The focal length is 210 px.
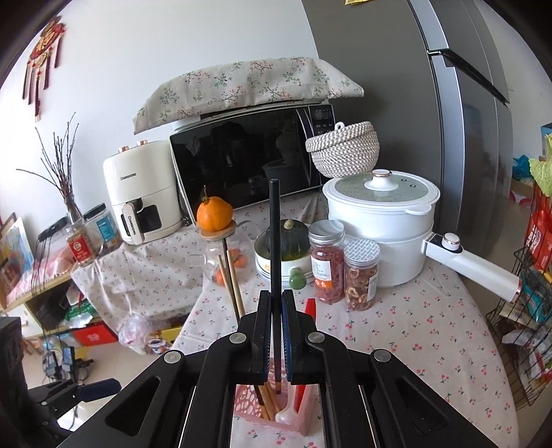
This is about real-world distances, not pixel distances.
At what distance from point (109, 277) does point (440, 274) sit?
35.52 inches

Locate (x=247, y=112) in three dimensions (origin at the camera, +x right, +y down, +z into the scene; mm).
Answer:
(-74, -323, 454)

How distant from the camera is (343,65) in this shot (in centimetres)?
55.8

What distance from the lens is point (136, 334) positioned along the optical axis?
510mm

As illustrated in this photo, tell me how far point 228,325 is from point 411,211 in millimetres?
368

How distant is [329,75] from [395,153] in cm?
30.8

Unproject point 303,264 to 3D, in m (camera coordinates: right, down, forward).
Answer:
(0.048, 0.040, 0.392)

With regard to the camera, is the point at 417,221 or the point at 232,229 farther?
the point at 232,229

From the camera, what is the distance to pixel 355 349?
28.6 cm

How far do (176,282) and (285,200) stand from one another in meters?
0.425

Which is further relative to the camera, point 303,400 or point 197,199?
point 197,199

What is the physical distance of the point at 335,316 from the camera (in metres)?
0.352

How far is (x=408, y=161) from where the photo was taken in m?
0.512

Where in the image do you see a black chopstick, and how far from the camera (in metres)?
[275, 234], 0.117 metres

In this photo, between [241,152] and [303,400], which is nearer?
[303,400]

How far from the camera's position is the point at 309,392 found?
171 millimetres

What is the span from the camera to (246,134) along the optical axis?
480mm

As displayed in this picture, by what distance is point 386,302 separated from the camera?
1.145ft
